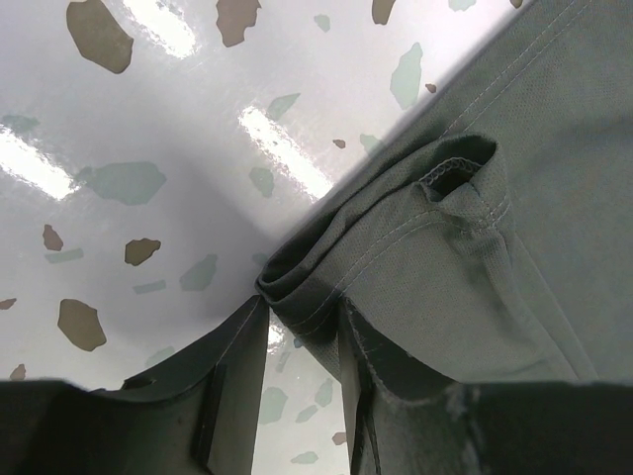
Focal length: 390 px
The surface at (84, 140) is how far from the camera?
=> 113 mm
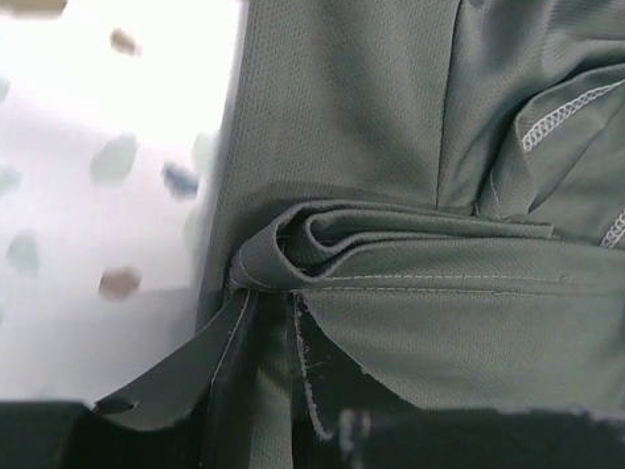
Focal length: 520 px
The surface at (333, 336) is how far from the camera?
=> 162 mm
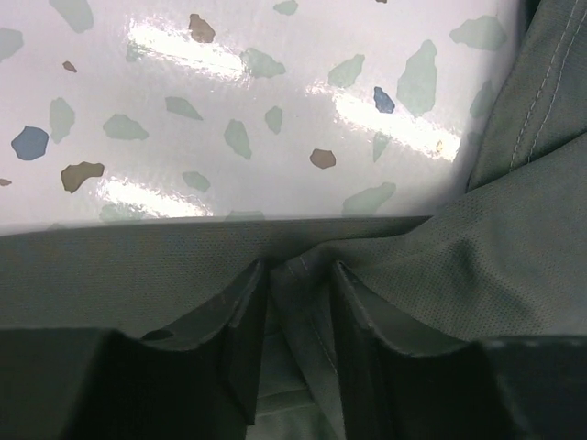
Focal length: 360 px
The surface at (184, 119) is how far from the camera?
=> 140 mm
